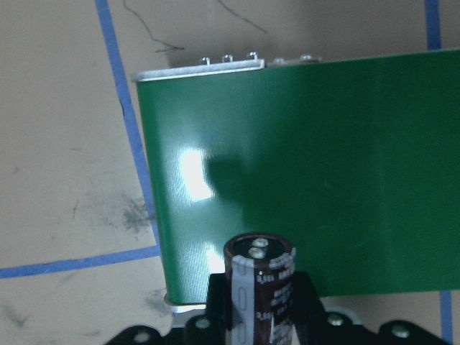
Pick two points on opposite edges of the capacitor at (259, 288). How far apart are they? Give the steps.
Physical size ~ 2.6 cm
Edges: (227, 288), (292, 288)
Size in pixels = 292 - 227 = 65 px
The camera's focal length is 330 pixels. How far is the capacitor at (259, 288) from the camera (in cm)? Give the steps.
Distance from the camera = focal length * physical size / size in pixels = 330 * 2.6 / 65 = 13.2 cm
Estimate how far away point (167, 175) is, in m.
0.211
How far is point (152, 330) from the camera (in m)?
0.109
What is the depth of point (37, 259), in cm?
31.9
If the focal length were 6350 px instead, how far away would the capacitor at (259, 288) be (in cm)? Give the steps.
Distance from the camera = focal length * physical size / size in pixels = 6350 * 2.6 / 65 = 254.0 cm
